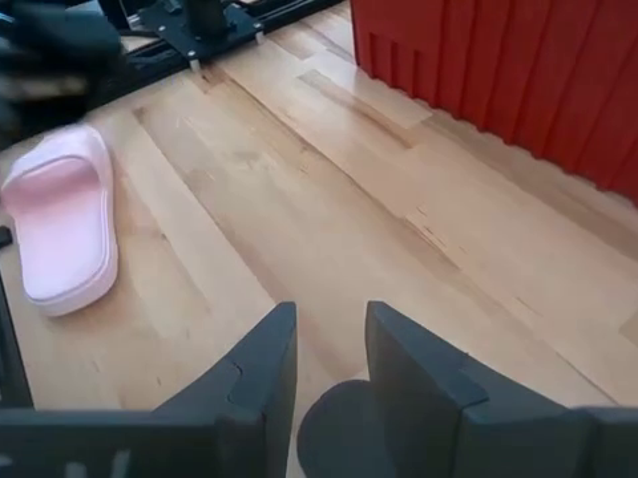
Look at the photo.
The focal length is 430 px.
Comparing how far pixel (332, 121) and pixel (424, 299) are from the camera, the nearer is pixel (424, 299).
The real-world distance between pixel (201, 126) and pixel (278, 41) is approximately 20.9 centimetres.
The range from the camera to pixel (457, 337) is 32.6 centimetres.
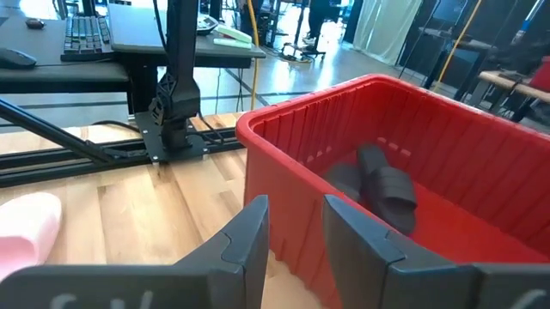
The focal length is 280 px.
Comparing how far pixel (130, 209) and pixel (464, 62) are from the camera, the nearer is pixel (130, 209).
The real-world distance between pixel (393, 145) and pixel (462, 90) is approximately 255.8 centimetres.
The range from the camera to pixel (466, 53) is 273.5 centimetres.
